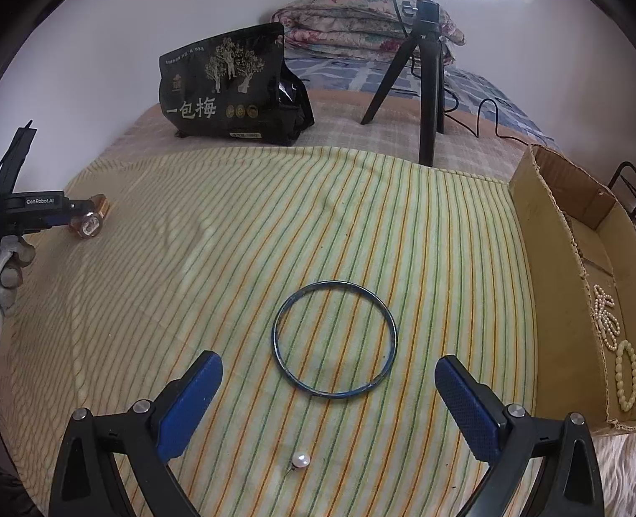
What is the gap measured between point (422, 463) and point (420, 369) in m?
0.05

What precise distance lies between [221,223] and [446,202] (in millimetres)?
192

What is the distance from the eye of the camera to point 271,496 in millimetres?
85

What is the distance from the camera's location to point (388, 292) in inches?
5.99

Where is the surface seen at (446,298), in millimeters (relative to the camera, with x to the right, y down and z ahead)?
(81, 24, 147)

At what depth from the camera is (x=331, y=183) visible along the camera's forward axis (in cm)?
21.9

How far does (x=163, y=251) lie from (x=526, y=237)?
0.997 ft

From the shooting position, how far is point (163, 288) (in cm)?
16.1

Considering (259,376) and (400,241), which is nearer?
(259,376)

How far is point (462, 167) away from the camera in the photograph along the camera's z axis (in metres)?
0.25

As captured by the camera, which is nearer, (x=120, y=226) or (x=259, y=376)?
(x=259, y=376)

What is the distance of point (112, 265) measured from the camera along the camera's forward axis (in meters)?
0.18

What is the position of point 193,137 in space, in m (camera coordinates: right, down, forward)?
(-0.184, -0.182, 0.319)

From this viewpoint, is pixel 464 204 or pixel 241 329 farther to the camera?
pixel 464 204

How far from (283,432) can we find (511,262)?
0.651 ft

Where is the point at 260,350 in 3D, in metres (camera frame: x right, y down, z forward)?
(-0.033, 0.050, 0.134)

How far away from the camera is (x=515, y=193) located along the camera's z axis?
7.78 inches

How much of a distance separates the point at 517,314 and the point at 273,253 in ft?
0.58

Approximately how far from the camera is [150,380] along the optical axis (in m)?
0.12

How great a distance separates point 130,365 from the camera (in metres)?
0.13

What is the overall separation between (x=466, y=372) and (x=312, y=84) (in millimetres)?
598

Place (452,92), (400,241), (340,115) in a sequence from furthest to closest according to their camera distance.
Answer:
(452,92) > (340,115) > (400,241)

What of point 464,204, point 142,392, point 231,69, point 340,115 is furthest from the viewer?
point 340,115
